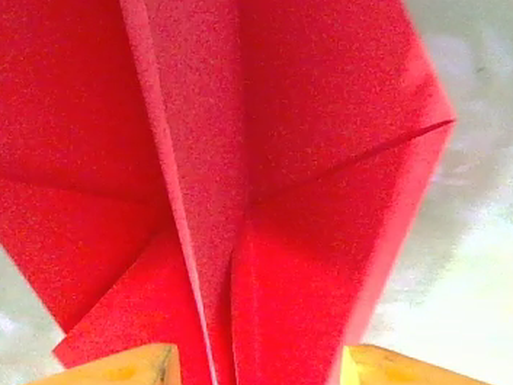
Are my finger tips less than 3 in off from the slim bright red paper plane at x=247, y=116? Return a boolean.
true
